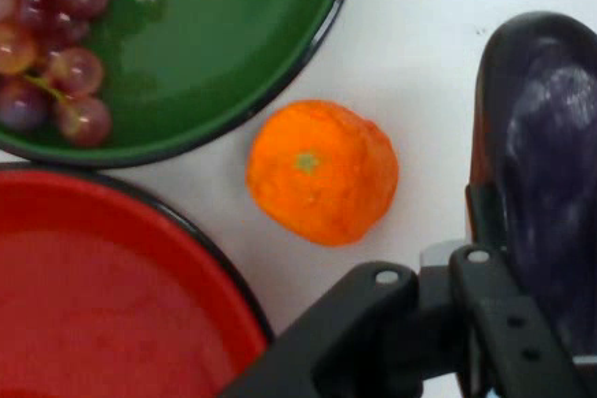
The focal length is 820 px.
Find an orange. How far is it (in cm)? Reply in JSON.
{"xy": [323, 171], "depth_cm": 31.7}
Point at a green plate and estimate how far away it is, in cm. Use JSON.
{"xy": [257, 10], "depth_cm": 37.5}
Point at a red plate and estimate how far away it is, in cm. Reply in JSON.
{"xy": [104, 309], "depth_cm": 36.5}
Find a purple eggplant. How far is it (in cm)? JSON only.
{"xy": [549, 119], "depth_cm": 19.3}
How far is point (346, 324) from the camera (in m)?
0.129
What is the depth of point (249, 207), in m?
0.368
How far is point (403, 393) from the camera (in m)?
0.147
